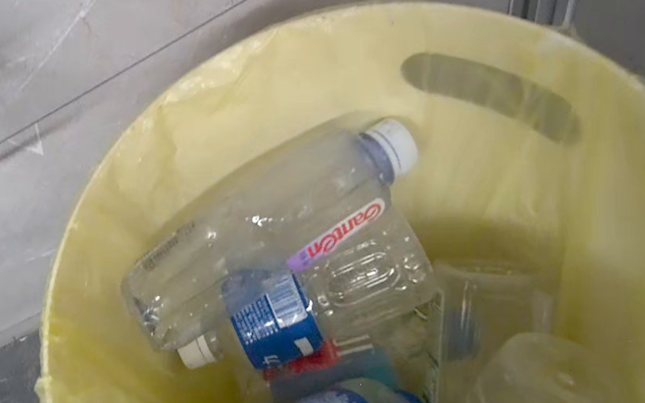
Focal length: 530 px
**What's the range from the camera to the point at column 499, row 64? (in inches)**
It's roughly 11.0 inches from the lens.

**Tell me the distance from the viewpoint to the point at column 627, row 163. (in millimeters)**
Roughly 249 millimeters from the viewpoint.

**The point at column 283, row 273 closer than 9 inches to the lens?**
No

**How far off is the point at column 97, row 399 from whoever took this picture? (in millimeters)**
I'd estimate 215 millimeters.

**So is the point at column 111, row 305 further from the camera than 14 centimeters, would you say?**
Yes

